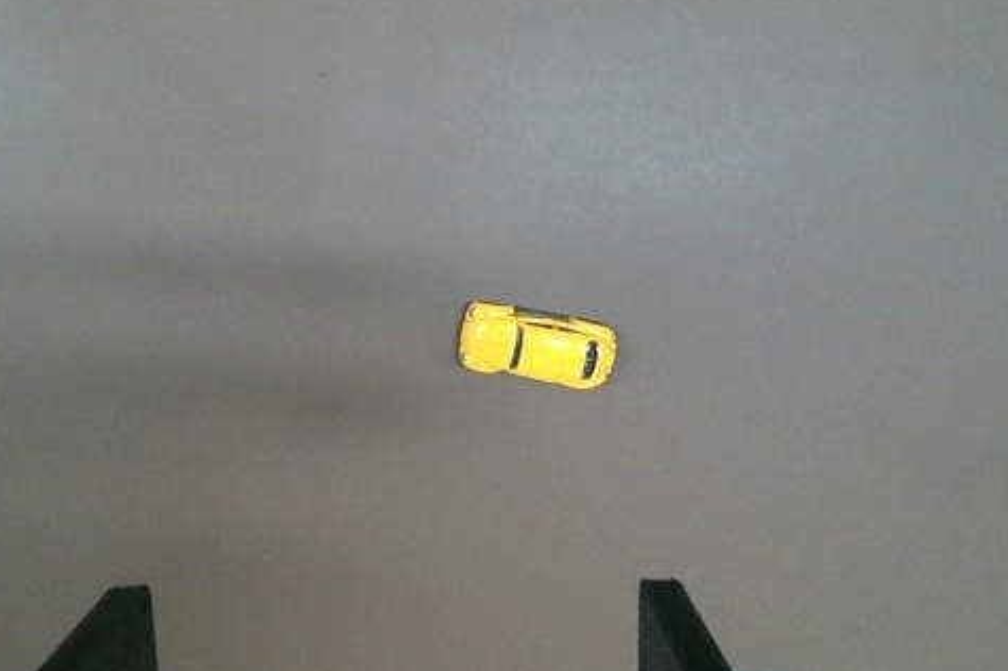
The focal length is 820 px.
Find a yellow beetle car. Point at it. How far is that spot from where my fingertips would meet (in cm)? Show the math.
Where the fingertips would meet: pixel (400, 593), depth ≈ 16.4 cm
Yellow beetle car: pixel (504, 338), depth ≈ 55.6 cm
Forward = object depth - fingertip depth = 55.6 - 16.4 = 39.2 cm
Right of the fingertips ≈ 4.4 cm
Down from the fingertips ≈ -3.0 cm
Straight-line distance = sqrt(forward^2 + right^2 + down^2) = sqrt(39.2^2 + 4.4^2 + (-3.0)^2) = 39.6 cm
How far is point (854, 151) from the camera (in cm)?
55.8
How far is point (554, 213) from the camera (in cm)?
57.0
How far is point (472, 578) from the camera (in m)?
0.605
